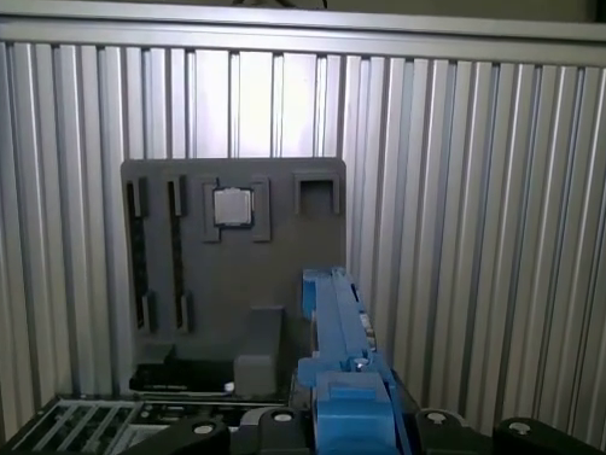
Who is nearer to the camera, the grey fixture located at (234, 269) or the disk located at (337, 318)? disk
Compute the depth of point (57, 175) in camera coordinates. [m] 0.441
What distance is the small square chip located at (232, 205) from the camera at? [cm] 43.2
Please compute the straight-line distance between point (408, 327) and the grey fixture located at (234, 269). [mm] 181
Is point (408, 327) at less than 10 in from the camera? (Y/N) N
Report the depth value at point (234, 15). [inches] 16.6
